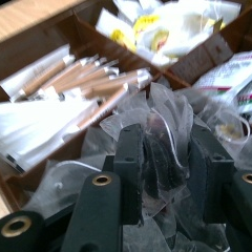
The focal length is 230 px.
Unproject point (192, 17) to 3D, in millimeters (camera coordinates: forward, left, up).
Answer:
(205, -61, 100)

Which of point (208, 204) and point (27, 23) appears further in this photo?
point (27, 23)

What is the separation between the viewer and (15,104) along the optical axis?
0.172m

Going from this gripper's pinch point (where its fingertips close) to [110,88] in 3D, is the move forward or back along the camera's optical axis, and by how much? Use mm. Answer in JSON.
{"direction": "forward", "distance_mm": 52}

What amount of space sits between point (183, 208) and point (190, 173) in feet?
0.049

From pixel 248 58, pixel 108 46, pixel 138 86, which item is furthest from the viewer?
pixel 108 46

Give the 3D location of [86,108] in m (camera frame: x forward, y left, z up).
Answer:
(0.154, 0.026, 0.012)

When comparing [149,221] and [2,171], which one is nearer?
[149,221]

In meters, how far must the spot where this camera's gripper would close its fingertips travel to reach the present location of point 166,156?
0.018

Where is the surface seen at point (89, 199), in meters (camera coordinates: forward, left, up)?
(0.060, 0.009, -0.019)

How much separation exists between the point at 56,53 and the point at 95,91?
0.246 feet

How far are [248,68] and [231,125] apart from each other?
0.066m

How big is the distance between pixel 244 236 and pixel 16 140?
13.7 centimetres

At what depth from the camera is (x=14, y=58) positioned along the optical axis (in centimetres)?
21.2

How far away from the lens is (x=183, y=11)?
0.694 ft

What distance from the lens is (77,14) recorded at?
9.03 inches

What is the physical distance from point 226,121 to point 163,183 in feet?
0.206

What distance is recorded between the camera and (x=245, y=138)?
124mm

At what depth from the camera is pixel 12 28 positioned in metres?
0.346

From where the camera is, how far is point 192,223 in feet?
0.291

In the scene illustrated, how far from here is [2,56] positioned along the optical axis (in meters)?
0.206

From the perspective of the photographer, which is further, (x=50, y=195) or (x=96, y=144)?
(x=96, y=144)

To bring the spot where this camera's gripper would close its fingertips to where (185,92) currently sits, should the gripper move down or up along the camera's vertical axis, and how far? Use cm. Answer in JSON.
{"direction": "up", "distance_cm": 2.8}

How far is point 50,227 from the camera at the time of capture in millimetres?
63

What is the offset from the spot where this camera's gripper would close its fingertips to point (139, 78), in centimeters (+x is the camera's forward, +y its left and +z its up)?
(5.3, 0.8, 4.1)

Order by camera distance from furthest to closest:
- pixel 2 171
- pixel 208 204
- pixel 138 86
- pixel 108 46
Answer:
pixel 108 46, pixel 138 86, pixel 2 171, pixel 208 204
